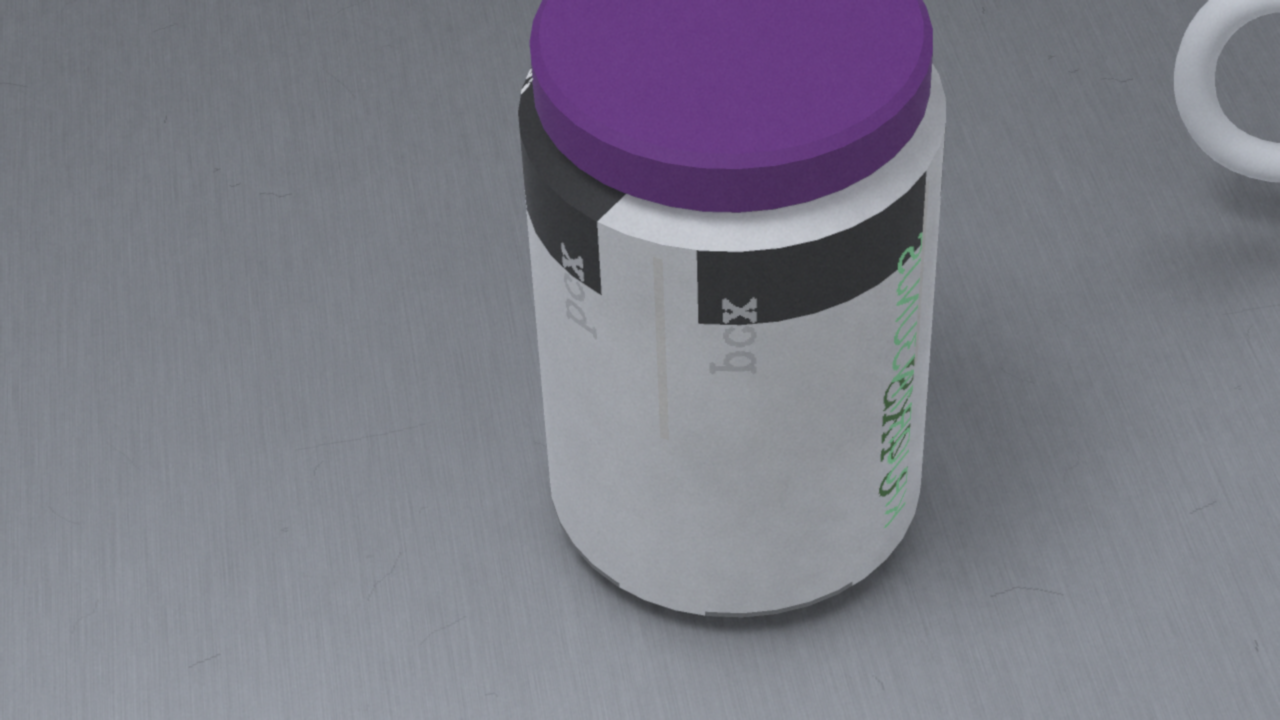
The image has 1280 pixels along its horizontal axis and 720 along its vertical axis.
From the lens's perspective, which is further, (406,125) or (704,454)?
(406,125)

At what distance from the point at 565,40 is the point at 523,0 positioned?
0.783 ft

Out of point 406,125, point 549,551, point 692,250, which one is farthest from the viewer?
point 406,125

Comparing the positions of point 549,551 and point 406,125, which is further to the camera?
point 406,125

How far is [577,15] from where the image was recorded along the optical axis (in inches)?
20.07

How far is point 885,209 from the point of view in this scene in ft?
1.629

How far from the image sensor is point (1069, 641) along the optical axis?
1.868 feet

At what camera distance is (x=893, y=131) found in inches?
19.33

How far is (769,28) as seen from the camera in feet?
1.656

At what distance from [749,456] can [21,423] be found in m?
0.199

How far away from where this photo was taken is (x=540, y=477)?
60.9 centimetres

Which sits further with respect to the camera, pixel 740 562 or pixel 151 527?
pixel 151 527

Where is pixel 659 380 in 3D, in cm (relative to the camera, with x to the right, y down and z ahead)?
(0.4, 0.4, 51.9)

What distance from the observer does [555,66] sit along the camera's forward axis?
1.636 ft

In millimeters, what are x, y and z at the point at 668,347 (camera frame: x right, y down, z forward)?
(6, -3, 511)

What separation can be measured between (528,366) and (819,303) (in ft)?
0.480

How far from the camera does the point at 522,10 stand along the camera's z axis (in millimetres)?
735

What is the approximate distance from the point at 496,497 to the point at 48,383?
0.121m

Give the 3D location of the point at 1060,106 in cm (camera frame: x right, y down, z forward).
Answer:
(11.5, -6.9, 69.8)

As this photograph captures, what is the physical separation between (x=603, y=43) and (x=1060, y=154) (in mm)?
217

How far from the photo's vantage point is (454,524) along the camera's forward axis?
1.966 ft

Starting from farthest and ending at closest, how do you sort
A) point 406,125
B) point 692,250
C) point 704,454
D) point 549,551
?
1. point 406,125
2. point 549,551
3. point 704,454
4. point 692,250

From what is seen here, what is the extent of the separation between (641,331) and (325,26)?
256 millimetres
